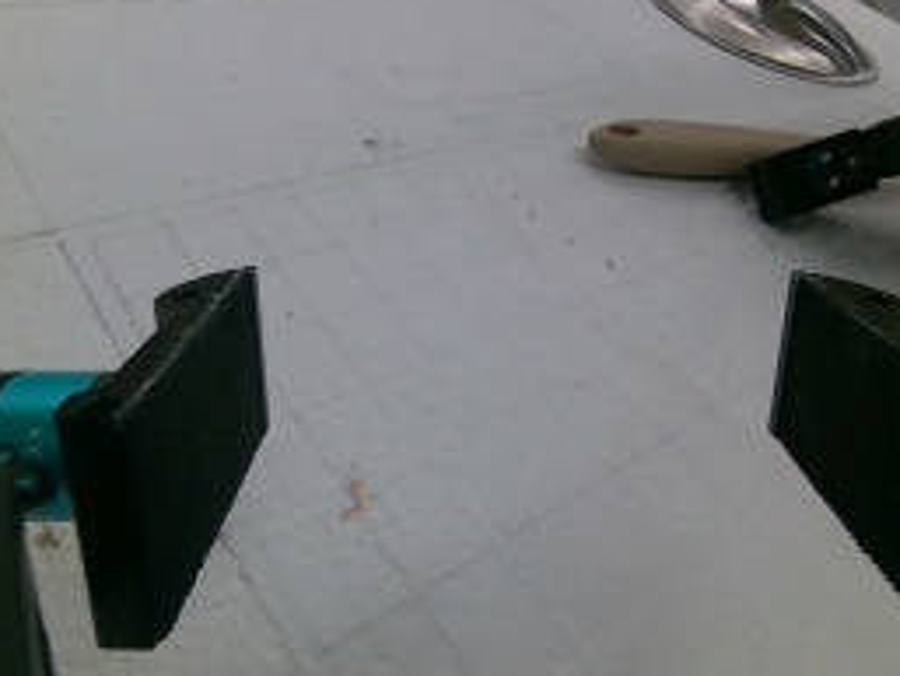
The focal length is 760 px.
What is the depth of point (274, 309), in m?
0.196
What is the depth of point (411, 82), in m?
0.313
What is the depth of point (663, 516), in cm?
17.6
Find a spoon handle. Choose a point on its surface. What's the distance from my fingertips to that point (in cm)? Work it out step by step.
Where the fingertips would meet: pixel (513, 334), depth ≈ 11.4 cm
Spoon handle: pixel (677, 148), depth ≈ 29.5 cm
Forward = object depth - fingertip depth = 29.5 - 11.4 = 18.1 cm
Right of the fingertips ≈ 7.9 cm
Down from the fingertips ≈ -6.0 cm
Total distance = sqrt(forward^2 + right^2 + down^2) = sqrt(18.1^2 + 7.9^2 + (-6.0)^2) = 20.6 cm
